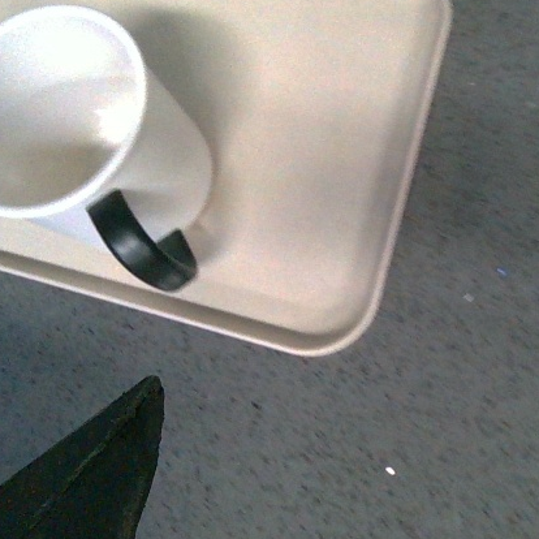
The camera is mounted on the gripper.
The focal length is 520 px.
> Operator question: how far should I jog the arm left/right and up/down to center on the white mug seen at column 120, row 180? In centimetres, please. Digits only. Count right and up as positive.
-8.8, 0.5
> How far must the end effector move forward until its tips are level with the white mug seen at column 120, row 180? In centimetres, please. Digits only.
10.8
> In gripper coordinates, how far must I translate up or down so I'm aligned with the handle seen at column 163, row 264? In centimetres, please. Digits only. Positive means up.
-2.0
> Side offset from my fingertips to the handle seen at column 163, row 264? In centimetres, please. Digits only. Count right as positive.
-7.1
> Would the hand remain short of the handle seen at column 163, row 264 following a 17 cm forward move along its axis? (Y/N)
N
